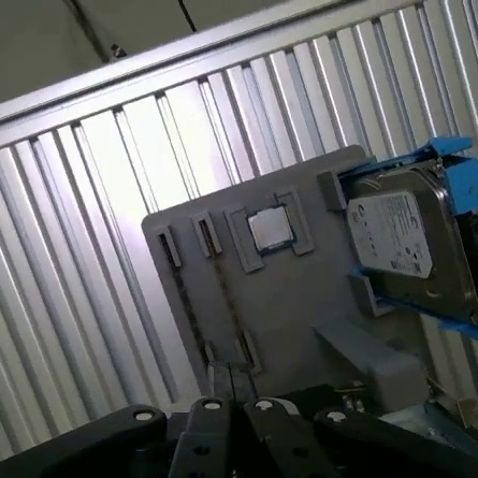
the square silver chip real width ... 3.2 centimeters
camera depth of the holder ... 37.9 centimeters
